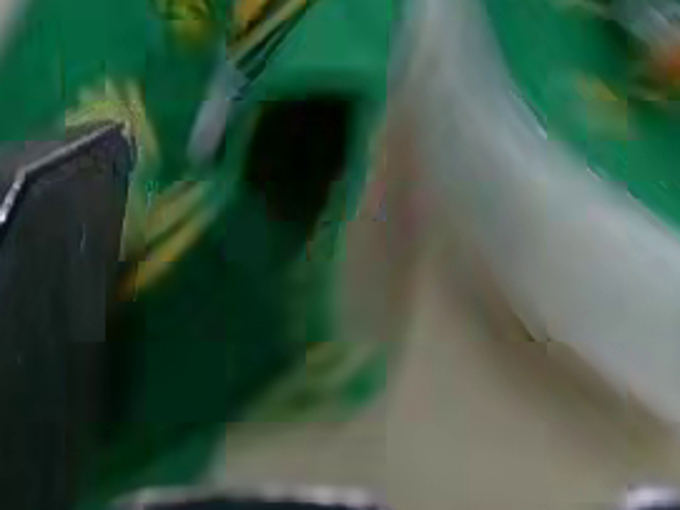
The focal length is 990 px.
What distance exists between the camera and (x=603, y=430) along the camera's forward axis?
6.03 inches

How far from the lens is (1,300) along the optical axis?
0.069m

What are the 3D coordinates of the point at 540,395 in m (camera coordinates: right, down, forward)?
(0.031, 0.021, 0.155)

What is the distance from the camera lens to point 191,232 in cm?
12.4

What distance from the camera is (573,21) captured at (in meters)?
0.185

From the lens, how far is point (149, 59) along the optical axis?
15.7 centimetres

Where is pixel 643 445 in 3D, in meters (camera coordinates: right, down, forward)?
(0.046, 0.029, 0.153)

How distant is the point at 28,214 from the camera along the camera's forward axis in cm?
7.5

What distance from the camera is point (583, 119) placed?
6.92 inches

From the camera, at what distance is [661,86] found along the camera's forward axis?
0.186 m

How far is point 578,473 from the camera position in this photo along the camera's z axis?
5.74 inches

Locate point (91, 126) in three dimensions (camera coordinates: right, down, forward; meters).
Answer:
(-0.025, -0.013, 0.102)
